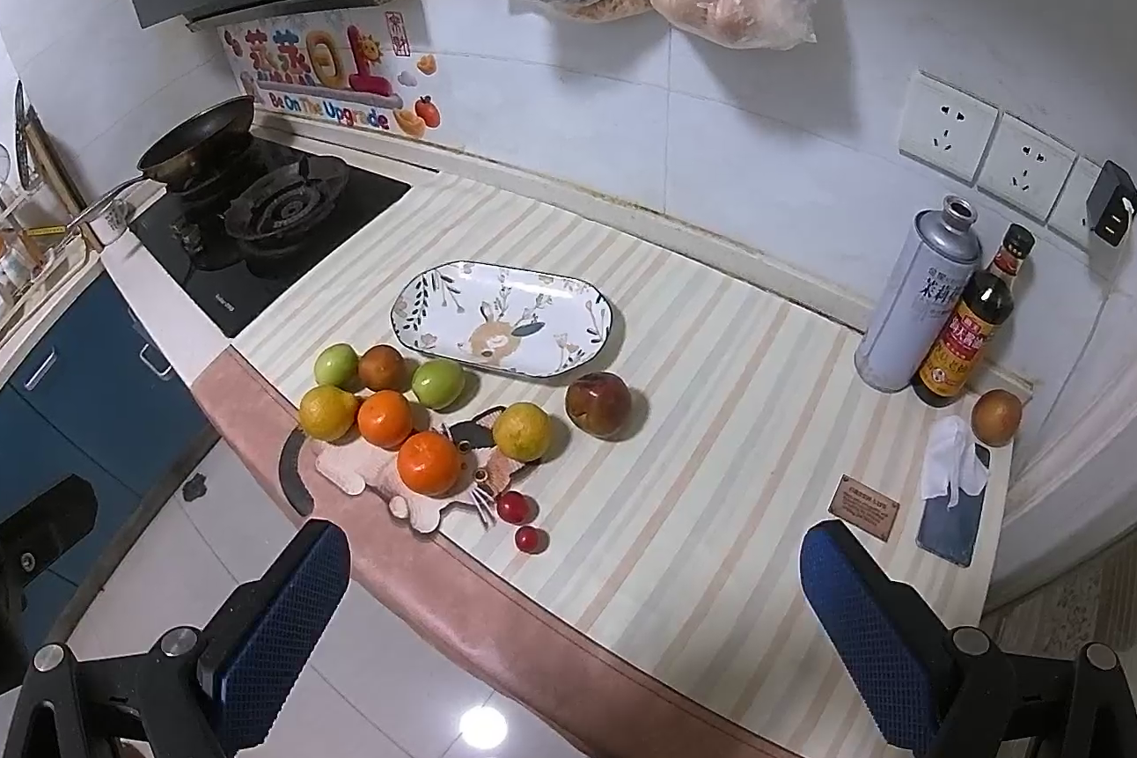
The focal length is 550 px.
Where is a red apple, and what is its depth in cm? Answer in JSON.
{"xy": [598, 402], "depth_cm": 53.4}
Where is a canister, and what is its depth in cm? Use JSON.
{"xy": [918, 299], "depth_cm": 47.1}
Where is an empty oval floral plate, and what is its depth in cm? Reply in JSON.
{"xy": [504, 319], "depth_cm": 67.3}
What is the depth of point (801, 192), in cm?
57.0
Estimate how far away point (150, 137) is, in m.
0.997
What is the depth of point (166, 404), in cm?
128.2
